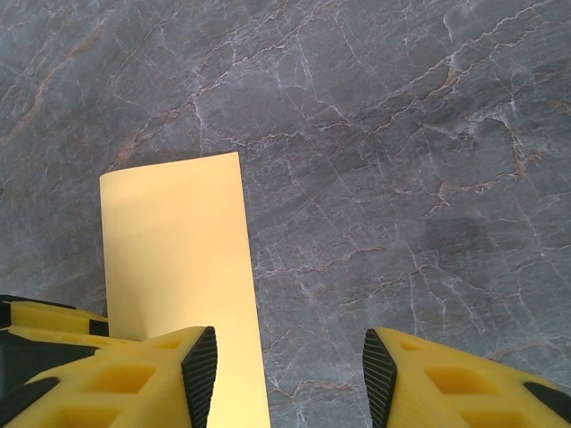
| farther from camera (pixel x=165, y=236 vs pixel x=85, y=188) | pixel x=85, y=188 |
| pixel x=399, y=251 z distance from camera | 0.154 m |
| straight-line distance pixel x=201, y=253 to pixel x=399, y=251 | 0.106 m |
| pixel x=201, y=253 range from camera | 0.195 m |
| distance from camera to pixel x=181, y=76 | 0.214 m |
